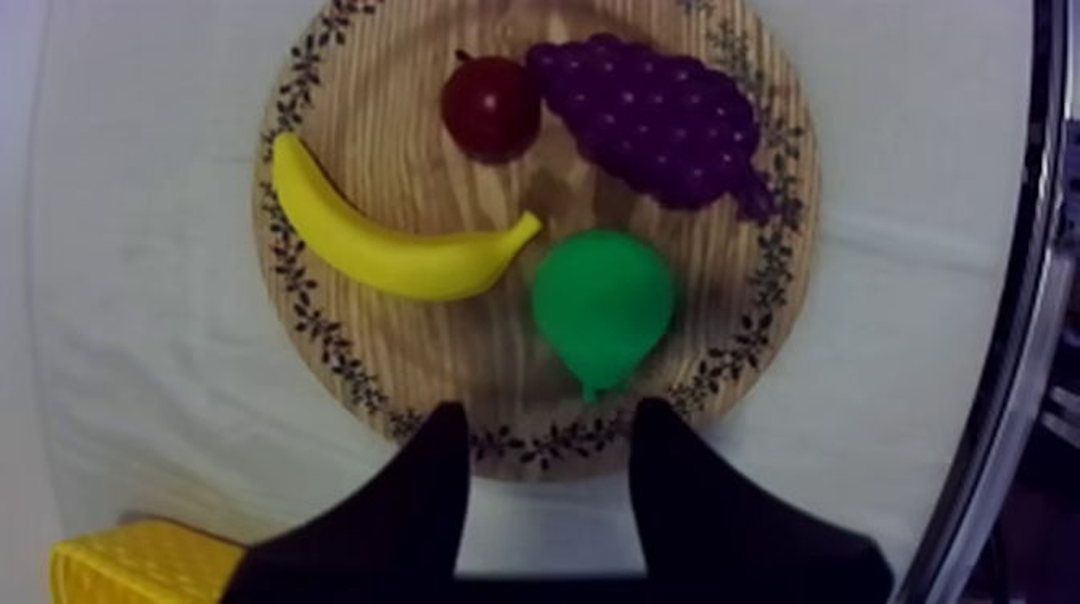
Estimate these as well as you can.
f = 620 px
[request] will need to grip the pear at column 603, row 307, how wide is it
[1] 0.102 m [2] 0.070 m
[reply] [2]
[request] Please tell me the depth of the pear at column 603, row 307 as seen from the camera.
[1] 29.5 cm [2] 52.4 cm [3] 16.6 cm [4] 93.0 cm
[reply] [1]
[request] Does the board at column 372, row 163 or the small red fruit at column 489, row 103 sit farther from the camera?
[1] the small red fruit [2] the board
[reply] [2]
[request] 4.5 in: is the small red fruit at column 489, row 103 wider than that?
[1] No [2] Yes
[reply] [1]
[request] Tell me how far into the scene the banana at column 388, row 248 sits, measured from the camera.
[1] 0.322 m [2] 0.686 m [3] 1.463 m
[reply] [1]
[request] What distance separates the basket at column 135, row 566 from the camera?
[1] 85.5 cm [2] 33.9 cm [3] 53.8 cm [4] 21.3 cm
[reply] [2]
